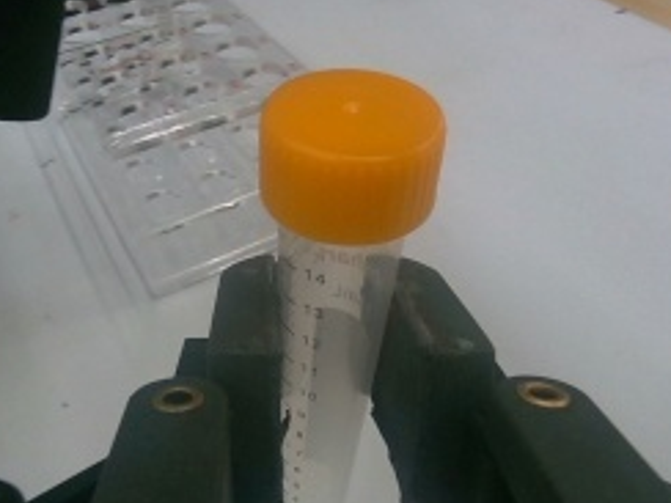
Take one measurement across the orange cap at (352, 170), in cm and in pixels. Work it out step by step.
Real span ≈ 1.8 cm
Edge pixels: (352, 70), (352, 243)
Span in the image = 243 - 70 = 173 px
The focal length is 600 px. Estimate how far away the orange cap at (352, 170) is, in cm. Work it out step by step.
Distance from the camera = focal length * real span / span in the image = 600 * 1.8 / 173 = 6.2 cm
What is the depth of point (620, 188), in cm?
27.2
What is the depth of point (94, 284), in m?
0.251
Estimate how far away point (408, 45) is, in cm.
36.5
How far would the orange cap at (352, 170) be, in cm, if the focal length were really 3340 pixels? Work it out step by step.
Distance from the camera = focal length * real span / span in the image = 3340 * 1.8 / 173 = 34.8 cm
